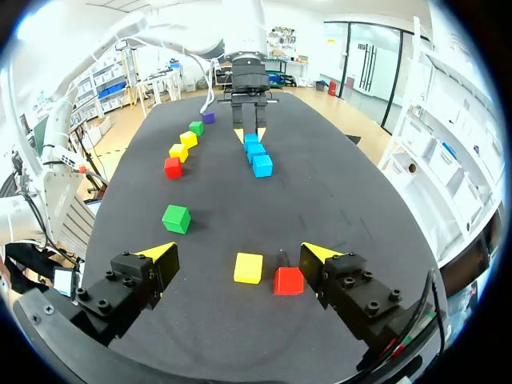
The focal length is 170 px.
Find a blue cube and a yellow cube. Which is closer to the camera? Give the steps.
Blue cube: pixel (262, 163), depth ≈ 30.3 cm
Yellow cube: pixel (250, 264), depth ≈ 17.7 cm
Depths: 17.7 < 30.3
Closer to the camera: yellow cube
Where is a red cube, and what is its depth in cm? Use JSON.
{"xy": [289, 283], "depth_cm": 16.1}
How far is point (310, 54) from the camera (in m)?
3.374
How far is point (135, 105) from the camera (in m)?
3.090
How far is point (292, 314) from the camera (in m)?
0.156
